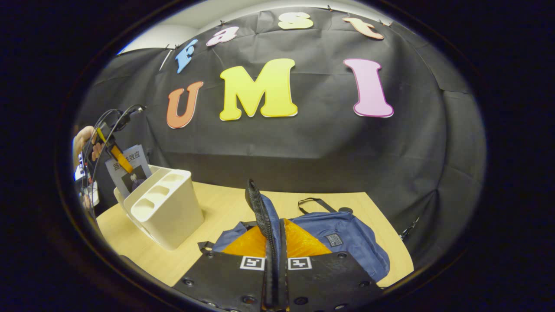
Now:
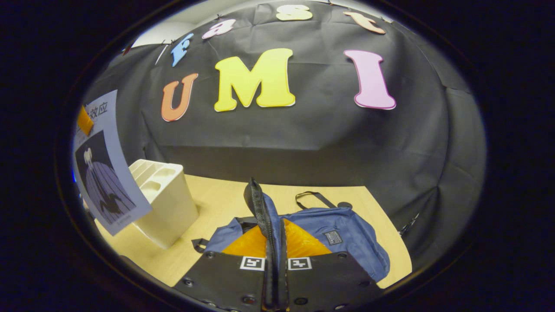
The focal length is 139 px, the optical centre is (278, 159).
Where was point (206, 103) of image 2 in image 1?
[211, 111]
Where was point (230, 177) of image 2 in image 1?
[235, 185]
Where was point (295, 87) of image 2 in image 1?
[297, 97]
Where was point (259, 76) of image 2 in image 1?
[263, 86]
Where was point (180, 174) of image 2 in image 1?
[188, 180]
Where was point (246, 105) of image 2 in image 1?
[250, 114]
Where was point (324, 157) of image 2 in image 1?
[326, 164]
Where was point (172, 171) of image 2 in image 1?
[180, 177]
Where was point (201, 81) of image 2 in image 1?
[207, 90]
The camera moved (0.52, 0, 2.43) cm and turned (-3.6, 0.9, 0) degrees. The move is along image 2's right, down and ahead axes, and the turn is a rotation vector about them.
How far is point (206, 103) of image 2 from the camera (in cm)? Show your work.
In image 1: (211, 111)
Lens distortion: too large to triangulate
Estimated depth ≈ 52.2 cm
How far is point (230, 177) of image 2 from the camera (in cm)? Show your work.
In image 1: (235, 185)
Lens distortion: small
Corrected for the turn = (235, 185) rotated by (3.6, -0.9, 0) degrees = (233, 176)
Disparity in x = 233 - 230 = 3 px, too small to triangulate
Estimated depth ≈ 62.7 cm
